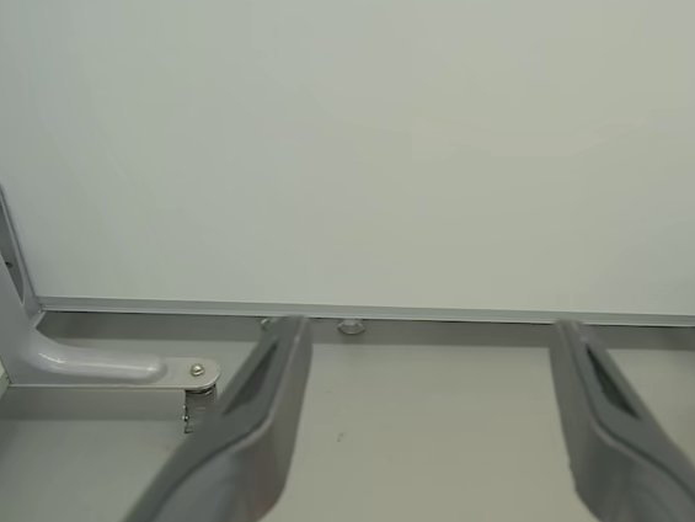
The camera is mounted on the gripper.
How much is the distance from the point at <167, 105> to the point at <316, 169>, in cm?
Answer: ~17.5 cm
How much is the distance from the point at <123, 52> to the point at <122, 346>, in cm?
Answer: ~37.0 cm
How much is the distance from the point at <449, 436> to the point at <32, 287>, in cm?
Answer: ~58.3 cm
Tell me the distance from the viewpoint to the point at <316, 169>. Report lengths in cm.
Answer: ~75.4 cm
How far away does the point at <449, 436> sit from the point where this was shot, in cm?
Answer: ~70.3 cm
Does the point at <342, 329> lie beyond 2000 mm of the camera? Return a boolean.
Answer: false
